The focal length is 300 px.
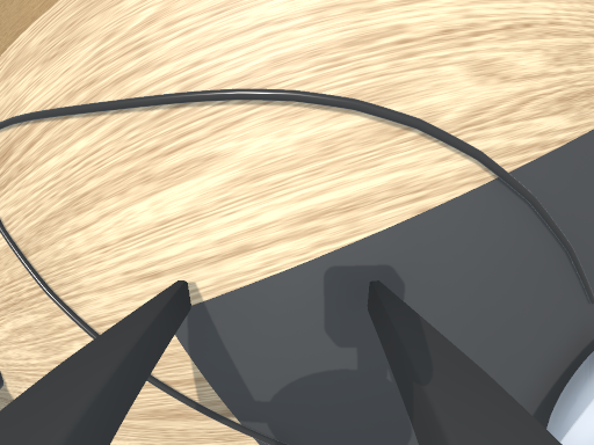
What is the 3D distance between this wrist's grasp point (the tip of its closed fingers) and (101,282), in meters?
0.093

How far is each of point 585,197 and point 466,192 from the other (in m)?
0.089

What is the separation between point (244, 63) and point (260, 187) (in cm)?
5.1

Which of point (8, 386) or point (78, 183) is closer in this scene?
point (78, 183)

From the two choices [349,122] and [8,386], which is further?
[8,386]

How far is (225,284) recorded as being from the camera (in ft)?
0.418

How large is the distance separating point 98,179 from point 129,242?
0.112 feet

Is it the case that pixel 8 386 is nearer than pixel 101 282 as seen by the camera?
No

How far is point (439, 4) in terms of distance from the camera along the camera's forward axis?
98 millimetres

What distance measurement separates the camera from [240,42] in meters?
0.105

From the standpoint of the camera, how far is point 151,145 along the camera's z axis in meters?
0.115

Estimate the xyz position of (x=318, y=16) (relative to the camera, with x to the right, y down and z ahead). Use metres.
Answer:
(0.009, -0.084, 0.102)

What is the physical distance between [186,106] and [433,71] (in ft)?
0.341

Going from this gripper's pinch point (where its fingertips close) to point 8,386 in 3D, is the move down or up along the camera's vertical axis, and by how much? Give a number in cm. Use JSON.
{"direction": "down", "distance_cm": 13.0}

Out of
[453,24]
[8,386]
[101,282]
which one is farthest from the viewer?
[8,386]

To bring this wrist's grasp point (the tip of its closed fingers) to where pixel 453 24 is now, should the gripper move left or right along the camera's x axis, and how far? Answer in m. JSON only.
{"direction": "right", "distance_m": 0.077}

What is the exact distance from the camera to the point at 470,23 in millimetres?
99

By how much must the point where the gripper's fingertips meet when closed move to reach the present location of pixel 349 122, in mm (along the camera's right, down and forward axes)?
(29, -70, -10)

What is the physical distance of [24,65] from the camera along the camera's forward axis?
105mm

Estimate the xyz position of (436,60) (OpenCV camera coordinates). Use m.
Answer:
(0.059, -0.068, 0.104)

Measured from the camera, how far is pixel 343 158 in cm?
11.5

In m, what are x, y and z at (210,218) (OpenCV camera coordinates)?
(-0.036, -0.002, 0.121)

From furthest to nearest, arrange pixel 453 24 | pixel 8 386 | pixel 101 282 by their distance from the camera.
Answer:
pixel 8 386 > pixel 101 282 > pixel 453 24

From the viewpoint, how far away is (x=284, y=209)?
0.120 meters

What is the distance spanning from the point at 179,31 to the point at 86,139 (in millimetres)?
66

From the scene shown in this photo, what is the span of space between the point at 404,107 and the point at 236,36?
7.5 centimetres

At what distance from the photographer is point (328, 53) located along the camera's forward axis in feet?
0.347
